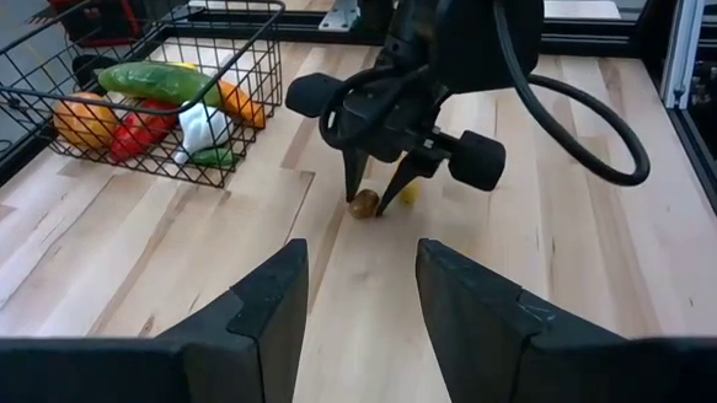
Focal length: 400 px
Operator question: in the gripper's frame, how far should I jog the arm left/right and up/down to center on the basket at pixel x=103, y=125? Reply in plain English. In the gripper frame, pointing the fingers straight at the basket at pixel x=103, y=125 calls for a shift of 27.0 centimeters to the left and 3.6 centimeters down.
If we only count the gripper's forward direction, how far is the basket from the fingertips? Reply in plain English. Counting only the direction the gripper points, the basket is ahead of the jaw tips by 35.8 centimeters.
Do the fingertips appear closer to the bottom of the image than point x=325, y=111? Yes.
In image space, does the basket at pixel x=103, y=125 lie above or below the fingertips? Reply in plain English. In the image, the basket at pixel x=103, y=125 is above the fingertips.
